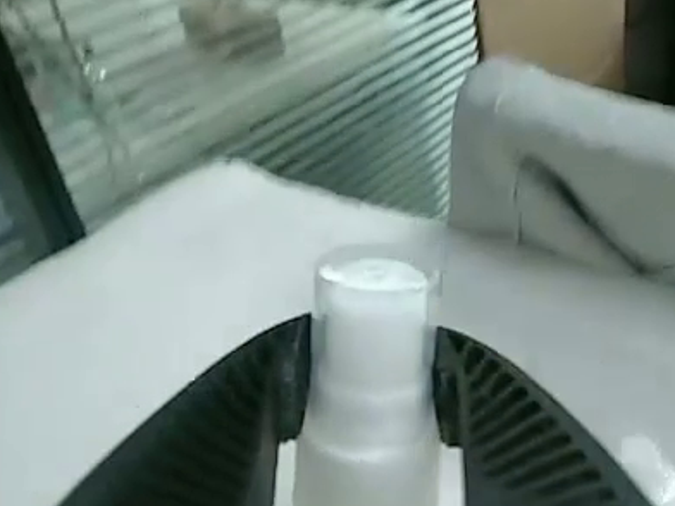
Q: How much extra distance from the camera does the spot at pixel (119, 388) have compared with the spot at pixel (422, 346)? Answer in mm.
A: 435 mm
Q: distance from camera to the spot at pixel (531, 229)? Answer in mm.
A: 506 mm
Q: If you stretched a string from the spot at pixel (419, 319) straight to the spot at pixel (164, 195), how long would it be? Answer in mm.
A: 689 mm
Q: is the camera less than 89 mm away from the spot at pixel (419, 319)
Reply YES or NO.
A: NO
